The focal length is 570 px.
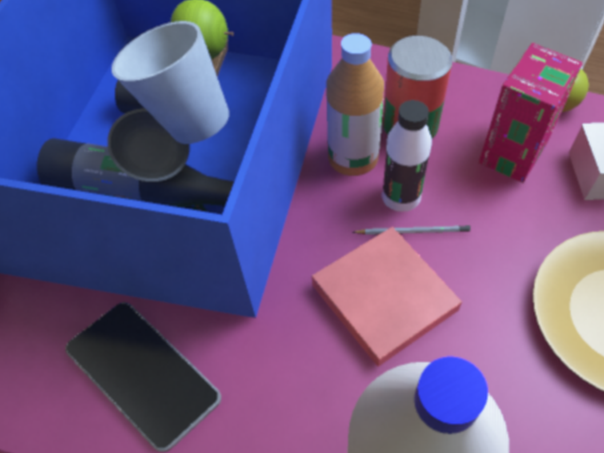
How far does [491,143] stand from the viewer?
67.3cm

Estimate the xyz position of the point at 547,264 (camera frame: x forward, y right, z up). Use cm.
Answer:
(59.7, 27.0, -4.1)

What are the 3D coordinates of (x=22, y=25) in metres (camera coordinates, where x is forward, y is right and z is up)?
(0.663, -0.289, 0.206)

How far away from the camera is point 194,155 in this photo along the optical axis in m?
0.73

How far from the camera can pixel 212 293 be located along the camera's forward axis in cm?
57.6

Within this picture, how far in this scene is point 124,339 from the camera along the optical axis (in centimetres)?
58.8

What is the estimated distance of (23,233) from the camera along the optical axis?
56.1 cm

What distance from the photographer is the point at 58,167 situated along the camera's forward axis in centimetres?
66.1

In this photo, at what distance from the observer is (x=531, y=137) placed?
632mm

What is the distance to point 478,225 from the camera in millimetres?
653

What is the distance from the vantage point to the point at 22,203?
0.51 meters
